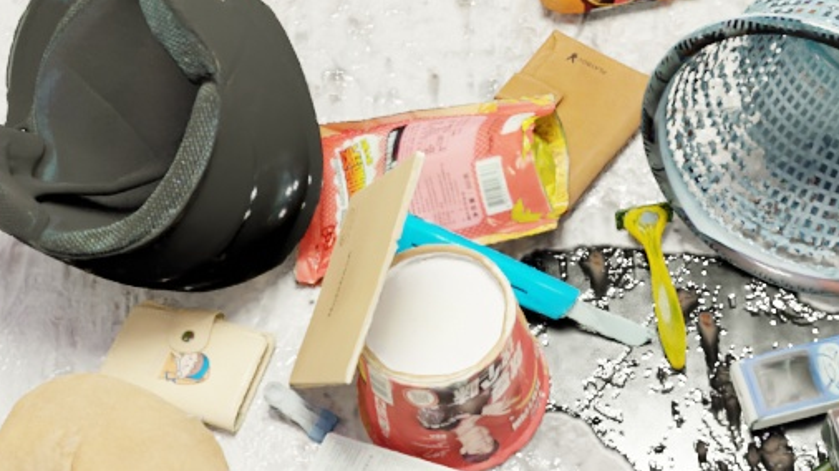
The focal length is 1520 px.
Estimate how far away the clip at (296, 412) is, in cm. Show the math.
Edges: (266, 385), (331, 433)
True size across the view ≈ 5.7 cm
Size in pixels = √((331 − 266)² + (433 − 385)²) = 81 px
Distance from the camera = focal length × true size / size in pixels = 1520 × 5.7 / 81 = 107.0 cm
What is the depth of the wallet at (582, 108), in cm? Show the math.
Edges: (556, 30), (572, 208)
True size across the view ≈ 13.6 cm
Size in pixels = √((572 − 556)² + (208 − 30)²) = 179 px
Distance from the camera = focal length × true size / size in pixels = 1520 × 13.6 / 179 = 115.5 cm
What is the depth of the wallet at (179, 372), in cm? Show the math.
Edges: (122, 323), (258, 390)
True size across the view ≈ 11.0 cm
Size in pixels = √((258 − 122)² + (390 − 323)²) = 152 px
Distance from the camera = focal length × true size / size in pixels = 1520 × 11.0 / 152 = 110.0 cm
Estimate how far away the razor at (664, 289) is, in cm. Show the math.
Edges: (628, 208), (684, 370)
True size across the view ≈ 12.1 cm
Size in pixels = √((684 − 628)² + (370 − 208)²) = 171 px
Distance from the camera = focal length × true size / size in pixels = 1520 × 12.1 / 171 = 107.6 cm
